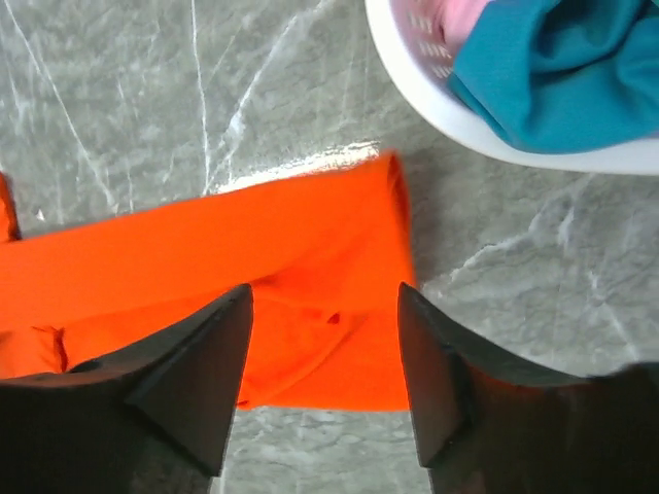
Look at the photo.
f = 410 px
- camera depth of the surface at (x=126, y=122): 31.3 centimeters
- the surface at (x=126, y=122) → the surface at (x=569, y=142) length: 30.8 centimeters
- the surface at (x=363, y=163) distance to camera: 25.3 centimeters
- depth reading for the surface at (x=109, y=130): 32.0 centimeters
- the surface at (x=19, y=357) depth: 40.7 centimeters
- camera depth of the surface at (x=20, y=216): 38.3 centimeters
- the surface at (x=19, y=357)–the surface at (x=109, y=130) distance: 26.5 centimeters
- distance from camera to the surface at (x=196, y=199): 29.2 centimeters
